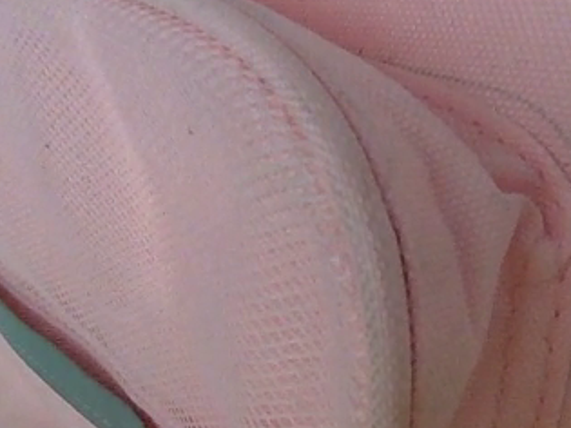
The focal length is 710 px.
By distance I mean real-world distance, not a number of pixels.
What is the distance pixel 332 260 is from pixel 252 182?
18mm

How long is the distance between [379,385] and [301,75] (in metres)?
0.039

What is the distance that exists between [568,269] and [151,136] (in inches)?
2.53

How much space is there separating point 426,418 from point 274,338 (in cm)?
2.2

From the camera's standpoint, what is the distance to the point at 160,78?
108 millimetres

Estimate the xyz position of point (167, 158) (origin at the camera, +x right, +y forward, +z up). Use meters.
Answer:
(-0.017, 0.109, 0.008)

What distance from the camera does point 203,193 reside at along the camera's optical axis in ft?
0.335

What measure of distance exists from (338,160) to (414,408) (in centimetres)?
3.0

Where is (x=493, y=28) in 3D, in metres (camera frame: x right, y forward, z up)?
(0.030, 0.103, 0.027)

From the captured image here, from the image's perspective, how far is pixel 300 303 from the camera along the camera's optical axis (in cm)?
8.7

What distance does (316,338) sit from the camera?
84 millimetres

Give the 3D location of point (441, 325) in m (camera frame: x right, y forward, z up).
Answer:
(0.019, 0.084, -0.013)

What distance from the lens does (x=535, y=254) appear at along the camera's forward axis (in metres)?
0.098

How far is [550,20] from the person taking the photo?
0.096 m

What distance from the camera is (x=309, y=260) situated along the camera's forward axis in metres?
0.084

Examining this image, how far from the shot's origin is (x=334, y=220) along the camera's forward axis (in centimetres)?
8.1

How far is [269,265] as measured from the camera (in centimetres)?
9.1
